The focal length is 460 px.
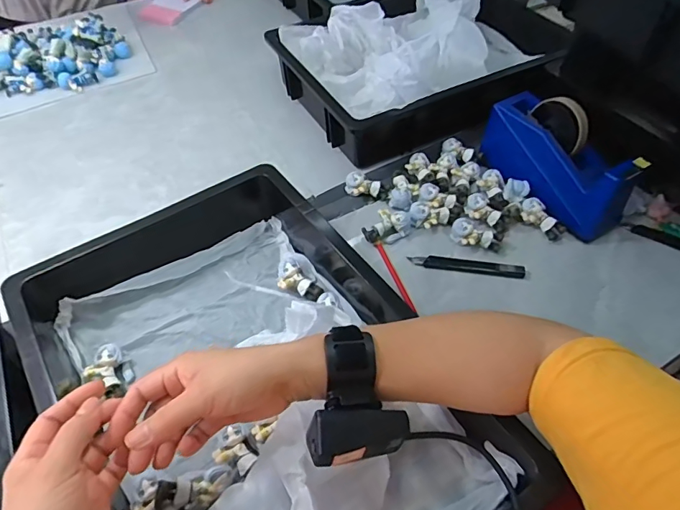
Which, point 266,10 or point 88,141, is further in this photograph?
point 266,10

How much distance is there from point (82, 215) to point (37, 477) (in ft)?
1.445

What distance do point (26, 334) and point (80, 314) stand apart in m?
0.097

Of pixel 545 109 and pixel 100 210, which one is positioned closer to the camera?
pixel 545 109

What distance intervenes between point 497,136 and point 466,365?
368 millimetres

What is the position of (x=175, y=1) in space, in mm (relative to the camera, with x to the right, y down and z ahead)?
(-349, -536, 973)

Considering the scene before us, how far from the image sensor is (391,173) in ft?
2.093

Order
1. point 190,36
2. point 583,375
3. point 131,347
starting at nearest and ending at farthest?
point 583,375 < point 131,347 < point 190,36

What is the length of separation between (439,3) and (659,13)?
37.7 centimetres

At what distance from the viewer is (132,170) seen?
0.687 m

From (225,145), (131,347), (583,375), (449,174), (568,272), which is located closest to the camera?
(583,375)

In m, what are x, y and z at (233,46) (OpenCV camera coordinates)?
(-0.201, -0.396, 0.872)

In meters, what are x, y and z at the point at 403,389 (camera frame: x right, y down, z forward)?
(0.047, 0.099, 0.338)

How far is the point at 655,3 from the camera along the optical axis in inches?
17.42

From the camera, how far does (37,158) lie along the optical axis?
71.0 centimetres

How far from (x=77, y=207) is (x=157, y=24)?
51.3 cm

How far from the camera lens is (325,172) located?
2.200 ft

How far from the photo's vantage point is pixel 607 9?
0.505 meters

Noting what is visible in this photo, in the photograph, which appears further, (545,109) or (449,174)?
(449,174)

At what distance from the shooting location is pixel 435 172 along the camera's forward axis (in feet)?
2.054

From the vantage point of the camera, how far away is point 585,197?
0.526 m

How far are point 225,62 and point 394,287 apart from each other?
1.824ft

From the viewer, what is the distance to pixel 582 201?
0.529 m
